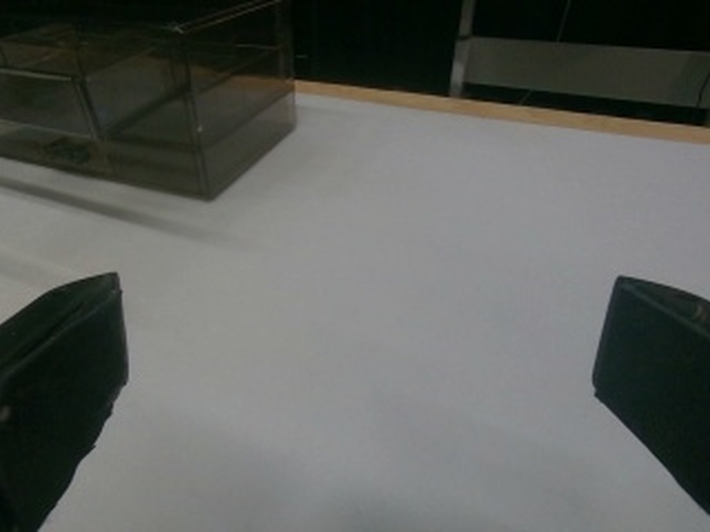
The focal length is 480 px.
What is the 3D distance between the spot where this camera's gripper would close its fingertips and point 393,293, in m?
0.133

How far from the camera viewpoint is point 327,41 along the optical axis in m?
1.923

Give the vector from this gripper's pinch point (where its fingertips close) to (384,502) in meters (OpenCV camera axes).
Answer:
(0.012, 0.072, 0.049)

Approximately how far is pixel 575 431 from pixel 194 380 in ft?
0.491

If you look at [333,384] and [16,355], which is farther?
[333,384]

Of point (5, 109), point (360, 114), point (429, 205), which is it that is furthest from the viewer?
point (360, 114)

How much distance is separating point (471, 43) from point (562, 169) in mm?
1442

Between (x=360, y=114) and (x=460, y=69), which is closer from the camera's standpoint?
(x=360, y=114)

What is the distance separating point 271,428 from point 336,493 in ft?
0.113

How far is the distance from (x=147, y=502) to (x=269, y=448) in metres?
0.044

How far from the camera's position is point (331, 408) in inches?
7.43

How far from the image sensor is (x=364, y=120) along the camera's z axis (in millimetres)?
417

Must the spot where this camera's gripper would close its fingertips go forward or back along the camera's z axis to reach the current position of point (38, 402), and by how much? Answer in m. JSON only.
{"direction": "back", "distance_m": 0.053}

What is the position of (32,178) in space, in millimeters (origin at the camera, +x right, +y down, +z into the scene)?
(-236, -64, 331)

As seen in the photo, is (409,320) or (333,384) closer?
(333,384)

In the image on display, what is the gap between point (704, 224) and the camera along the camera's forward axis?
0.987 feet

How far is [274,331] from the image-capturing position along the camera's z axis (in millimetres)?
221

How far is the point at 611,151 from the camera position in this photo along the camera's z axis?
0.375 m

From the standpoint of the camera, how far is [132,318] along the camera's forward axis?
22.4 cm

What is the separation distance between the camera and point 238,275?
25.1cm

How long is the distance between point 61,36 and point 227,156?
0.125m

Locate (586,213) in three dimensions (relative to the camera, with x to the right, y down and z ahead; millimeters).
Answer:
(140, -32, 307)

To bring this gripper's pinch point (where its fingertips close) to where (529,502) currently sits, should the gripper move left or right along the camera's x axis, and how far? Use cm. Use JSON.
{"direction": "right", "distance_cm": 5.9}

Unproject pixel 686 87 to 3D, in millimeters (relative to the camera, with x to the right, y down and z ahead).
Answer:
(929, -503, 1442)

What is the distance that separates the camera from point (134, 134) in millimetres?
295

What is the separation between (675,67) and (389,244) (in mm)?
1539

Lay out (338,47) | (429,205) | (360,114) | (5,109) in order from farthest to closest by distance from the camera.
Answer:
(338,47) → (360,114) → (429,205) → (5,109)
